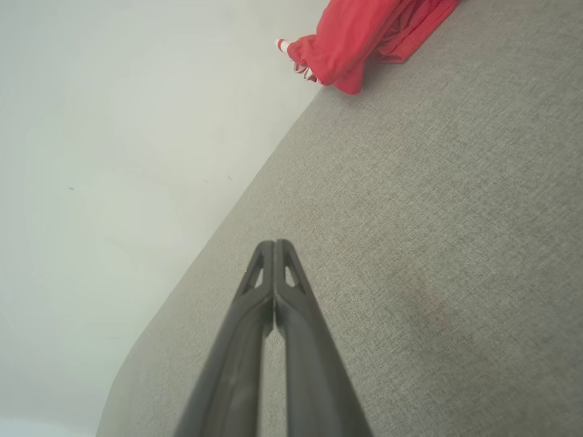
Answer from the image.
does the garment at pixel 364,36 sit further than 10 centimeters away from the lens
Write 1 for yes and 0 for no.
1
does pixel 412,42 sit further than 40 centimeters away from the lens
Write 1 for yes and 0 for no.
0
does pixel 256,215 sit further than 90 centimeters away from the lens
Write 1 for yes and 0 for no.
0
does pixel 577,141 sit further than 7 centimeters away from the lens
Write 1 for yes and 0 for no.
1
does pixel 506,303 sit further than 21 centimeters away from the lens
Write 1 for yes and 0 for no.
0
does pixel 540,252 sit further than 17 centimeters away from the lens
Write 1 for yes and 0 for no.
0
